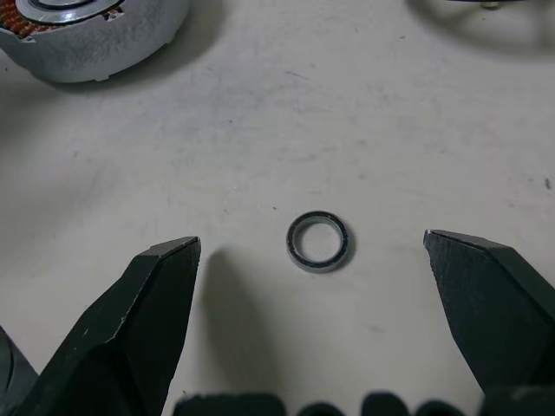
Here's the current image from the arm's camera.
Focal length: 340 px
Is the spot at pixel (234, 237) further away from the camera than the spot at pixel (179, 83)?
A. Yes
B. No

B

Which one's further back, the spot at pixel (241, 340) or the spot at pixel (114, 146)?
A. the spot at pixel (114, 146)
B. the spot at pixel (241, 340)

A

Taking depth into account, what's the distance between the spot at pixel (84, 121) and the spot at pixel (114, 146)?
A. 4.2 cm
B. 2.2 cm
C. 8.1 cm
D. 15.3 cm

B

Depth of the spot at pixel (381, 29) from the viewer?
A. 56.7 cm
B. 15.1 cm
C. 29.3 cm
D. 7.8 cm

B

Estimate how far from the lens the spot at pixel (84, 121) is.
A. 14.4 cm
B. 21.6 cm

A

In this picture, how far from the camera is the spot at pixel (203, 60)?
A. 29.0 cm
B. 4.3 cm
C. 15.3 cm
D. 8.1 cm

C

Distance of the spot at pixel (241, 340) relative to the spot at pixel (234, 237)?
A. 6.0 cm
B. 3.3 cm

B

